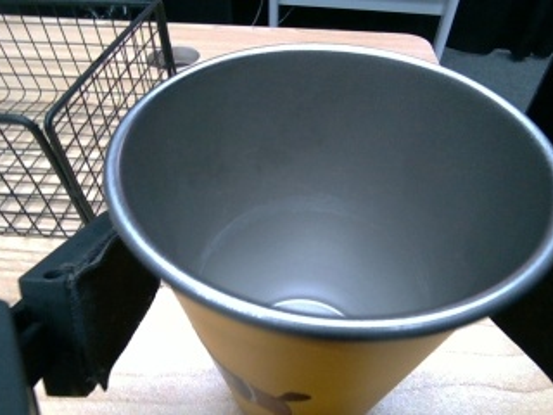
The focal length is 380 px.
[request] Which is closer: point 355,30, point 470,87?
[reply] point 470,87
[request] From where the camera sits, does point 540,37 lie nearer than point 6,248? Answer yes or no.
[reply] no
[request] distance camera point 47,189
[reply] 0.228 m
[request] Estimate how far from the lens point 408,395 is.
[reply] 0.146 m
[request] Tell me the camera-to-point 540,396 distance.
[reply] 0.145 m
